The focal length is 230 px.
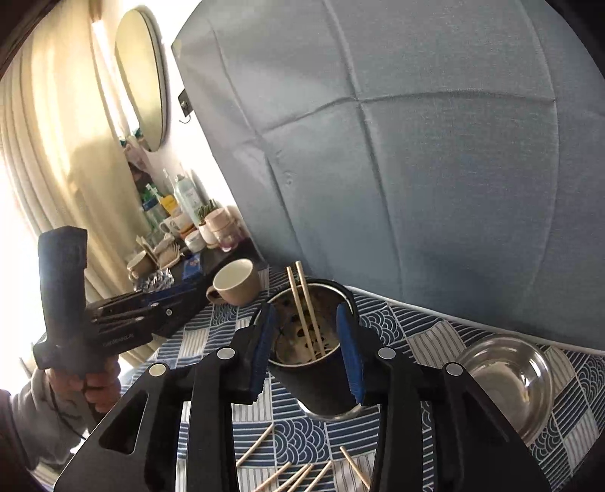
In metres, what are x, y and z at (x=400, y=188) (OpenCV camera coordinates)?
(0.113, -0.070, 0.237)

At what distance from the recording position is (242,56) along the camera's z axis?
244 mm

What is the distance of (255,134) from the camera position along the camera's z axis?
13.30 inches

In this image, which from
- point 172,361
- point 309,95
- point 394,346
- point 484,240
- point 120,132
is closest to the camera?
point 484,240

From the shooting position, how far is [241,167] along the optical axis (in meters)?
0.42

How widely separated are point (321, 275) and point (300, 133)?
0.930ft

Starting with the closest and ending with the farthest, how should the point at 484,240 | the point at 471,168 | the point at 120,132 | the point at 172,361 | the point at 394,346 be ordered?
1. the point at 471,168
2. the point at 484,240
3. the point at 394,346
4. the point at 172,361
5. the point at 120,132

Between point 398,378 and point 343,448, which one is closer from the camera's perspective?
point 398,378

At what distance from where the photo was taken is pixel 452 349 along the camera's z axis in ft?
0.84

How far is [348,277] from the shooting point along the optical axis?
414mm

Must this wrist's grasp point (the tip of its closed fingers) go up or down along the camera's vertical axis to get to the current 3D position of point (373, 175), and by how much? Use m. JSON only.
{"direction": "up", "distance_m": 0.124}

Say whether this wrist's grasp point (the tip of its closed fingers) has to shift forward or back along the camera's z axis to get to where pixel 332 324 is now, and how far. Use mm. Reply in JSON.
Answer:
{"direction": "forward", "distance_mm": 107}

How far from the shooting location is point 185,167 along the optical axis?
62.0 cm

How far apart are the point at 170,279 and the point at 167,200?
13.97 inches

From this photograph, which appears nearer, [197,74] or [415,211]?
[415,211]

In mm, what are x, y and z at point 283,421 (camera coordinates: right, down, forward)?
(-23, 237, 262)

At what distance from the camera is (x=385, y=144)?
0.21 meters

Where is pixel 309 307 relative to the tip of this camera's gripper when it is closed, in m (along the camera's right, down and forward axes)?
(0.009, 0.022, 0.109)

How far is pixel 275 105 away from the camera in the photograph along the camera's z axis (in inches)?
10.75

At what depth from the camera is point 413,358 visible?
0.28m

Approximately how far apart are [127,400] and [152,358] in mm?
517

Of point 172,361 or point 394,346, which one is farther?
point 172,361

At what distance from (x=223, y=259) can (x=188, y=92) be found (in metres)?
0.41

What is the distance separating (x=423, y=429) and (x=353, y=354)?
244mm

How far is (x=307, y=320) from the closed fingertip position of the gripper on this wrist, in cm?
12.4

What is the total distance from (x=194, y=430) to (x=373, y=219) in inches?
11.50

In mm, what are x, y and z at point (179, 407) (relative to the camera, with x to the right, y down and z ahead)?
(-42, 55, 60)
